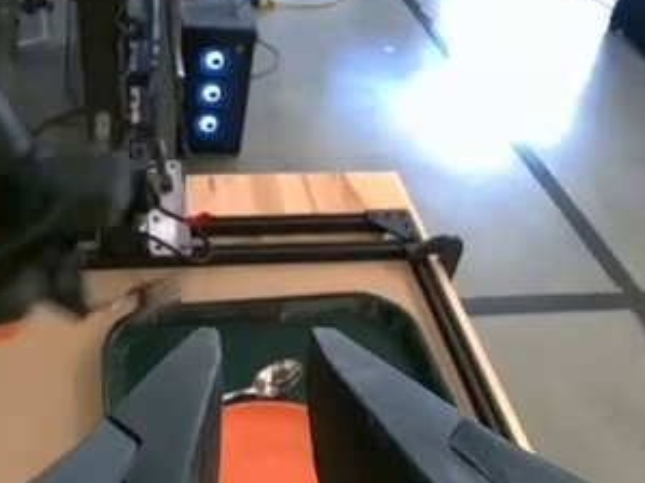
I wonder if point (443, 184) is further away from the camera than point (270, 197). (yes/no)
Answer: Yes.
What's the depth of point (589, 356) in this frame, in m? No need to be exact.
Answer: I'd say 2.3 m.
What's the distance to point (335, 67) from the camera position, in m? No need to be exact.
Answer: Roughly 3.4 m from the viewpoint.
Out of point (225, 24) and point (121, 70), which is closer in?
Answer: Looks like point (121, 70).
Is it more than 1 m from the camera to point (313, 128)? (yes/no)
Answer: Yes.
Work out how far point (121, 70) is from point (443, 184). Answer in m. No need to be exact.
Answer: Best guess: 2.3 m.
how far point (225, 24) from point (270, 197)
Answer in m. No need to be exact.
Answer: I'd say 1.6 m.
